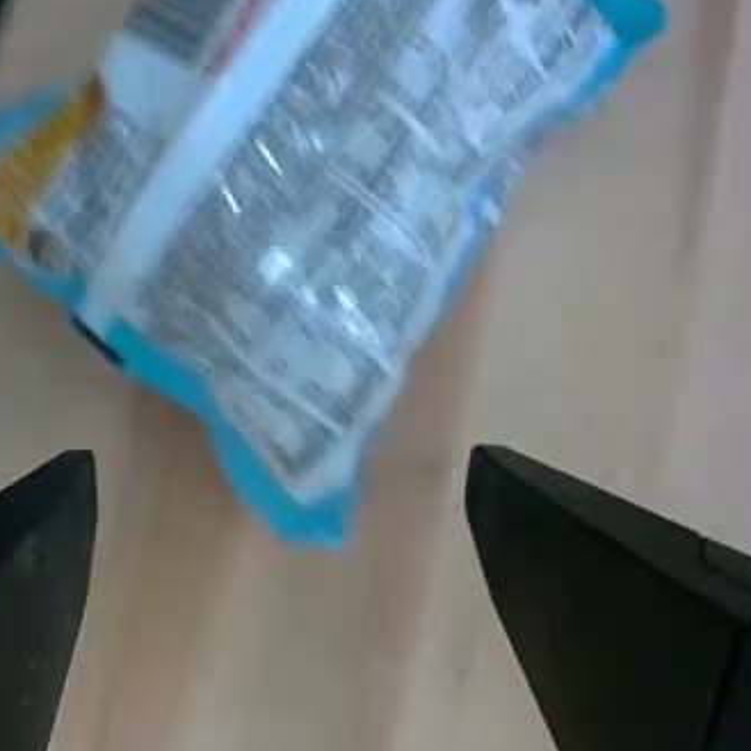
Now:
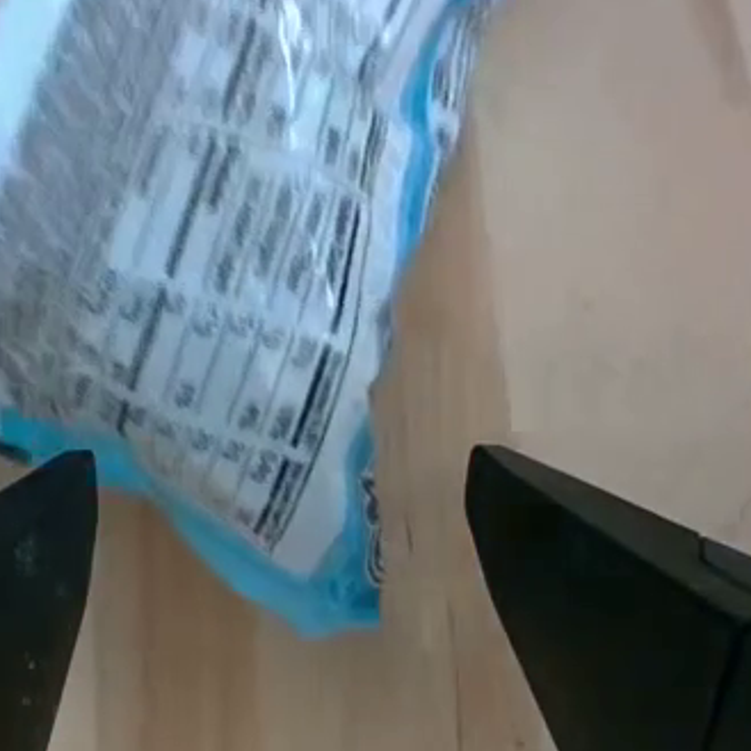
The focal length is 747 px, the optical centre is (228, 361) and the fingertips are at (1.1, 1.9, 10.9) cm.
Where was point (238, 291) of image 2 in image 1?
[339, 312]
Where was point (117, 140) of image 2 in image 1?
[292, 179]
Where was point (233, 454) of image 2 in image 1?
[294, 415]
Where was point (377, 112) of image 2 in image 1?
[458, 209]
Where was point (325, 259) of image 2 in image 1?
[399, 307]
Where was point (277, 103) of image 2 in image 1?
[406, 193]
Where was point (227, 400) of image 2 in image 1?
[303, 378]
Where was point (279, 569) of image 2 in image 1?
[288, 497]
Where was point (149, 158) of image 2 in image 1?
[309, 201]
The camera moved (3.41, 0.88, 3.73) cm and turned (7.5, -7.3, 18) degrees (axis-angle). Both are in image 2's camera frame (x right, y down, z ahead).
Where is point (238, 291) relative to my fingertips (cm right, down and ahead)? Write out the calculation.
Match in image 1: (339, 312)
Lens distortion: small
With the camera's turn undone = (339, 312) rotated by (-7.5, 7.3, -18) degrees = (431, 361)
Shift in x = 431 - 238 = 193 px
Pixels from centre = 431 - 228 = 203 px
Depth = (focal length * move right - pixels from centre * move ahead) / shift = (747 * 3.41 - 203 * 3.73) / 193 = (2547.27 - 757.19) / 193 = 1790.08 / 193 = 9.3 cm
Right of the camera = (x - centre x) * depth / focal length = (238 - 228) * 9.3 / 747 = 0.1 cm
Down from the camera = (y - centre y) * depth / focal length = (291 - 361) * 9.3 / 747 = -0.9 cm
From the fingertips = (right, down, depth) - fingertips = (0.1, -0.9, 9.3) - (1.1, 1.9, 10.9) = (-1.0, -2.8, -1.6) cm
Would the fingertips close on that exact spot? no
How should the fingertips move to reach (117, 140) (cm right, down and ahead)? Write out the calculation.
Match in image 1: (292, 179)
Lens distortion: small
With the camera's turn undone = (292, 179) rotated by (-7.5, 7.3, -18) degrees = (341, 251)
Shift in x = 341 - 117 = 224 px
Pixels from centre = 341 - 228 = 113 px
Depth = (focal length * move right - pixels from centre * move ahead) / shift = (747 * 3.41 - 113 * 3.73) / 224 = (2547.27 - 421.49) / 224 = 2125.78 / 224 = 9.5 cm
Right of the camera = (x - centre x) * depth / focal length = (117 - 228) * 9.5 / 747 = -1.4 cm
Down from the camera = (y - centre y) * depth / focal length = (140 - 361) * 9.5 / 747 = -2.8 cm
From the fingertips = (right, down, depth) - fingertips = (-1.4, -2.8, 9.5) - (1.1, 1.9, 10.9) = (-2.5, -4.7, -1.4) cm
Would the fingertips close on that exact spot? no
